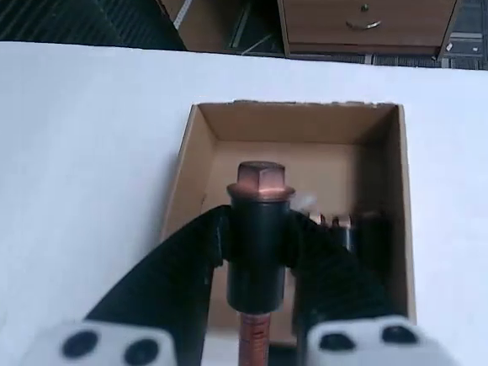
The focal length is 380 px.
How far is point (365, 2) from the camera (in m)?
1.06
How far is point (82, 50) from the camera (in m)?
0.42
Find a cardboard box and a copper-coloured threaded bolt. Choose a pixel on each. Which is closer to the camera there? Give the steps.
Cardboard box: at (342, 151), depth ≈ 30.6 cm
Copper-coloured threaded bolt: at (255, 326), depth ≈ 13.5 cm
Depths: 13.5 < 30.6
Closer to the camera: copper-coloured threaded bolt
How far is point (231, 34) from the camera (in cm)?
134.9
